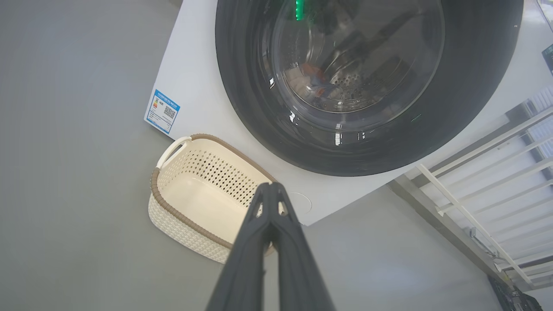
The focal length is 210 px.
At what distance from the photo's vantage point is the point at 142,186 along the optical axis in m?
0.47

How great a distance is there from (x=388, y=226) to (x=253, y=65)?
1.06 metres

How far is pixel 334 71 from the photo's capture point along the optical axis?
1.359 feet

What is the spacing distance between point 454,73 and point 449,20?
0.268 feet

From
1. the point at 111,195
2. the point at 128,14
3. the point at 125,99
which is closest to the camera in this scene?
the point at 111,195

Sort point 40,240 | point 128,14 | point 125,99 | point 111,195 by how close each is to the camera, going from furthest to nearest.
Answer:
point 128,14 > point 125,99 > point 111,195 > point 40,240

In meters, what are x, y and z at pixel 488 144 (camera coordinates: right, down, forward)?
(1.252, -0.040, 1.203)

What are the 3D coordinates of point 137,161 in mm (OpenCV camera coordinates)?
(-329, 24, 497)

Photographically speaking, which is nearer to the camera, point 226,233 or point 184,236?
point 184,236

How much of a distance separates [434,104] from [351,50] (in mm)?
174

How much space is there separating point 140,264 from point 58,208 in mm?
174

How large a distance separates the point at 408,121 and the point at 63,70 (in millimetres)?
807

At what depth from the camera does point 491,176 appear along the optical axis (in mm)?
1287

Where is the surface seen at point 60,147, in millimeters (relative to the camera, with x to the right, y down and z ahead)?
(-437, -7, 413)

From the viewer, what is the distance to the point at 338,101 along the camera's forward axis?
444 mm

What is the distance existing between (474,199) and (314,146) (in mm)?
1625

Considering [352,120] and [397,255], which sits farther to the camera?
[397,255]

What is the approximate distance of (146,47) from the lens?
29.18 inches

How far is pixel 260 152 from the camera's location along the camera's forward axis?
53.6 centimetres

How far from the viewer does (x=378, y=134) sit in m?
0.42

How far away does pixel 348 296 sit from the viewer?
0.64 metres

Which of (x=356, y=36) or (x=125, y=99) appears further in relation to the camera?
(x=125, y=99)

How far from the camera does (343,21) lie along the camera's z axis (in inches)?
14.29
